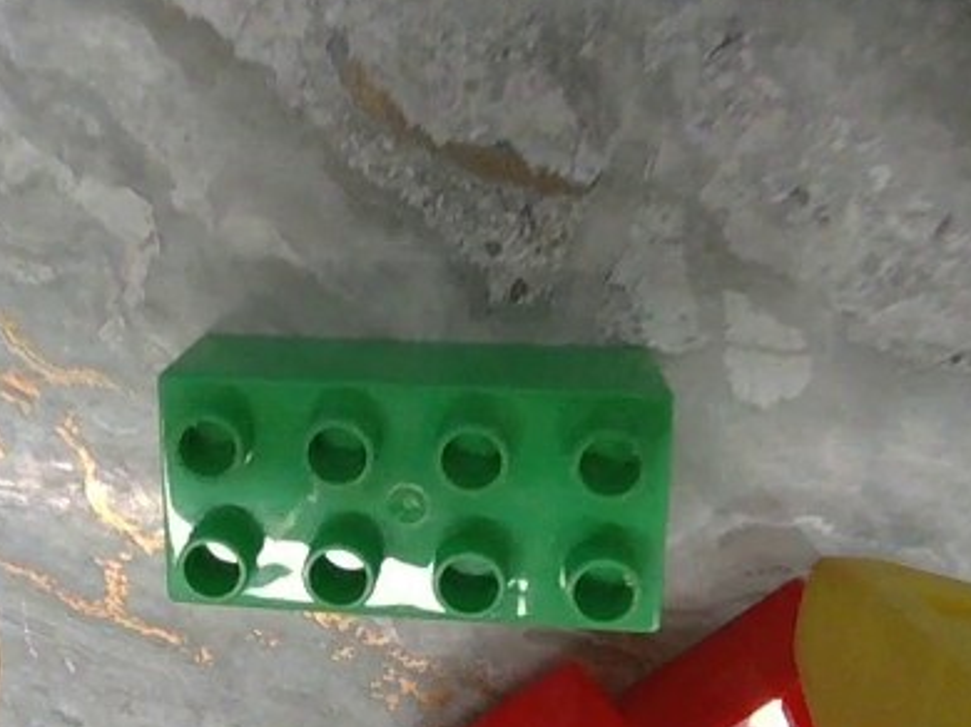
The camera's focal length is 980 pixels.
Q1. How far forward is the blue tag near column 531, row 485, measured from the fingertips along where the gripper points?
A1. I can't see the blue tag here.

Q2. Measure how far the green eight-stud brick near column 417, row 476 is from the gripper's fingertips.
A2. Around 0.03 m, I'd say.

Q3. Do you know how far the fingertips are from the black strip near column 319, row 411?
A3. I can't see the black strip here.

